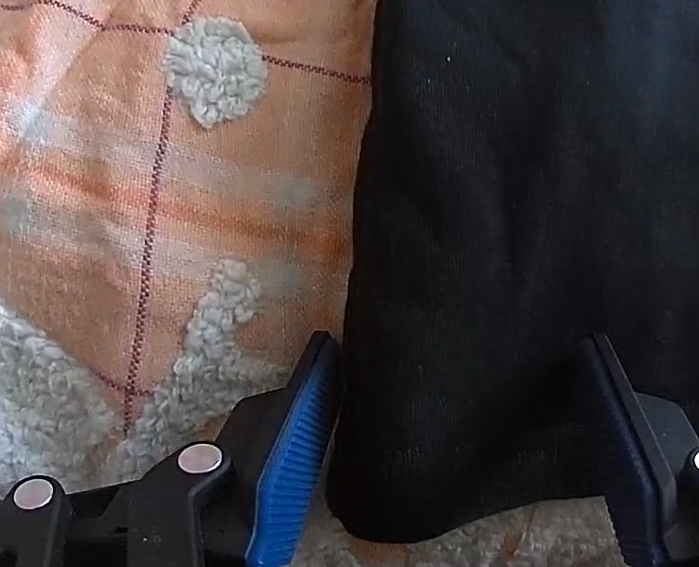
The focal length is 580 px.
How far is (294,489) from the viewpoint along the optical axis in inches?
3.44

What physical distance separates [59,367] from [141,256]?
2.9cm

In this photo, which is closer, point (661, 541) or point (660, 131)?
point (661, 541)

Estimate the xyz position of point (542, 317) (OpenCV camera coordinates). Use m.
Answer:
(0.038, 0.007, 0.111)

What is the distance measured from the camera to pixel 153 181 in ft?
0.366

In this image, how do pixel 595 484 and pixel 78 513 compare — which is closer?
pixel 78 513

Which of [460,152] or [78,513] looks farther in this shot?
[460,152]

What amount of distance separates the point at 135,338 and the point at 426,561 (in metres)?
0.086

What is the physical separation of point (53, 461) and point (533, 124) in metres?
0.122

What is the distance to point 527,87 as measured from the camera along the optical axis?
115 millimetres

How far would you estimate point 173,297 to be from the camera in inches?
4.34

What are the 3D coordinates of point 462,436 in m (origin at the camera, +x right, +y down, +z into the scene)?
(0.020, 0.029, 0.106)

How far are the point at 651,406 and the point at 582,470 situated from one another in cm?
4.3

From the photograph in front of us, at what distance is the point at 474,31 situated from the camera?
11.4 centimetres

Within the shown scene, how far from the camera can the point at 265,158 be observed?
0.118m

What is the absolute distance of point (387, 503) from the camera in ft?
0.347

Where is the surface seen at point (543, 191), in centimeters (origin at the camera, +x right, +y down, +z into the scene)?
(3.9, -1.8, 11.3)

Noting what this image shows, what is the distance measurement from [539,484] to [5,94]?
142 millimetres

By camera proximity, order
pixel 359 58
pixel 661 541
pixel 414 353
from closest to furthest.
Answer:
1. pixel 661 541
2. pixel 414 353
3. pixel 359 58

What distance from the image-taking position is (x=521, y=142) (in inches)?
4.44

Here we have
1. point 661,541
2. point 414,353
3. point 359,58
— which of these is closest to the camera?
point 661,541

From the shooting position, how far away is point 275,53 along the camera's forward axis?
4.79 inches

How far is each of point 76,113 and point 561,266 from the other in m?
0.105
